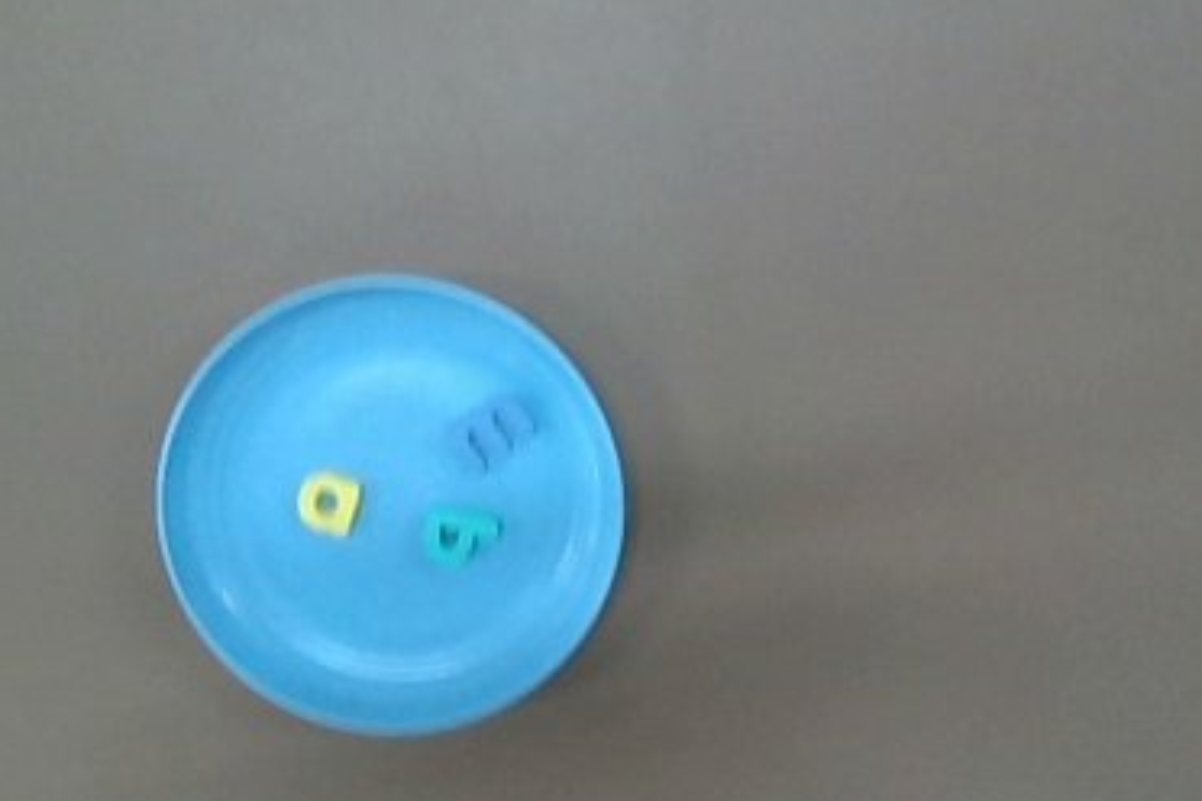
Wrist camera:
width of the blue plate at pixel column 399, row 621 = 19.7 centimeters
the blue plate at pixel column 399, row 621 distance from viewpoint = 56.0 centimeters
